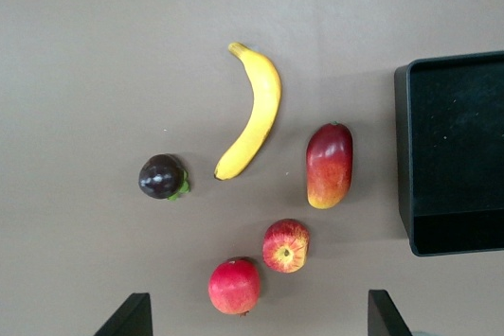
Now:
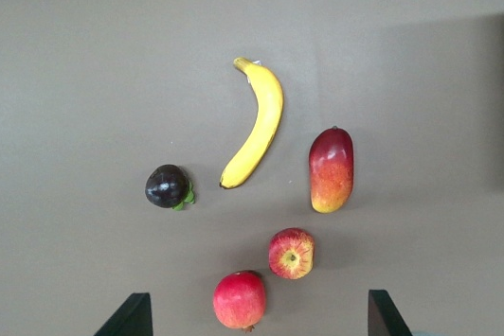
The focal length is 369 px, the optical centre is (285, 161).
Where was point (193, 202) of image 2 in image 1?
[188, 190]
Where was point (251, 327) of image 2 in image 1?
[245, 312]
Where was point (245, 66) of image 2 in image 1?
[241, 53]
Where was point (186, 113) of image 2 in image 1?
[179, 100]
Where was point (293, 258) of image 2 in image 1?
[286, 254]
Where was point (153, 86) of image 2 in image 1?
[144, 71]
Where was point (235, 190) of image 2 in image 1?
[230, 181]
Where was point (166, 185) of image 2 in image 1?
[159, 178]
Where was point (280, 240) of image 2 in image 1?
[274, 236]
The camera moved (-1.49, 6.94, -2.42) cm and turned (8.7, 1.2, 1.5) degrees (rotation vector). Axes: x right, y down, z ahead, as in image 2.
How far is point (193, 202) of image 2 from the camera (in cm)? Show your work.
Same point in image 1: (188, 190)
Lens distortion: small
Corrected for the turn = (188, 190) rotated by (-8.7, -1.2, -1.5) degrees = (179, 251)
Parallax in y = 251 − 202 = 49 px
Pixels from centre = 251 − 161 = 90 px
Depth = (focal length × move down − pixels from centre × move ahead) ÷ parallax = (369 × 6.94 − 90 × (-2.42)) ÷ 49 = (2560.86 − (-217.8)) ÷ 49 = 2778.66 ÷ 49 = 56.7 cm
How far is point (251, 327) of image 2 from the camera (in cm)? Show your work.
Same point in image 1: (245, 312)
Lens distortion: small
Corrected for the turn = (245, 312) rotated by (-8.7, -1.2, -1.5) degrees = (239, 384)
Parallax in y = 384 − 327 = 57 px
Pixels from centre = 384 − 161 = 223 px
Depth = (focal length × move down − pixels from centre × move ahead) ÷ parallax = (369 × 6.94 − 223 × (-2.42)) ÷ 57 = (2560.86 − (-539.66)) ÷ 57 = 3100.52 ÷ 57 = 54.4 cm
